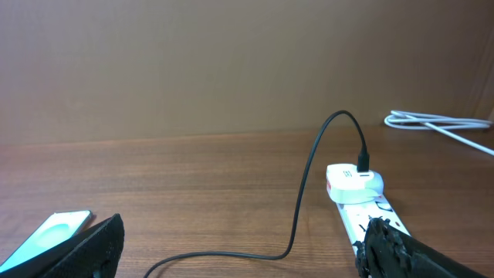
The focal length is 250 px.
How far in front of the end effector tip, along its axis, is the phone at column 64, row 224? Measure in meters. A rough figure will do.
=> The phone at column 64, row 224: 0.20 meters.
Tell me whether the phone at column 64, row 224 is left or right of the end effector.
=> Left, judging by the image.
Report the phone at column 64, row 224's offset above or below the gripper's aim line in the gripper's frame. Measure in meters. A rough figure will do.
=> You'd move 0.19 meters down.
